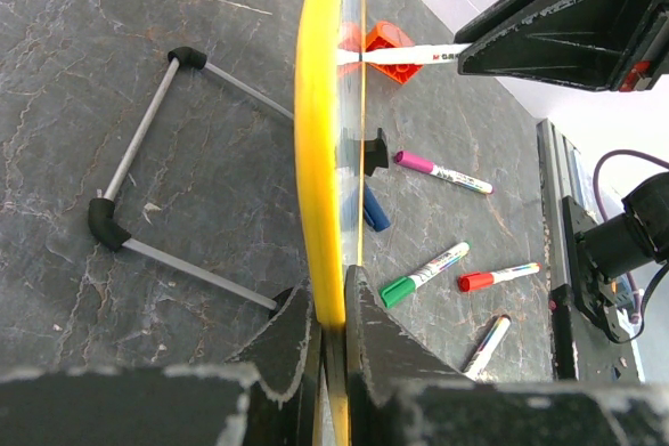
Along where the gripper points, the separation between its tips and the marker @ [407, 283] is 0.097 meters.
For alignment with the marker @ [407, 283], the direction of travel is right.
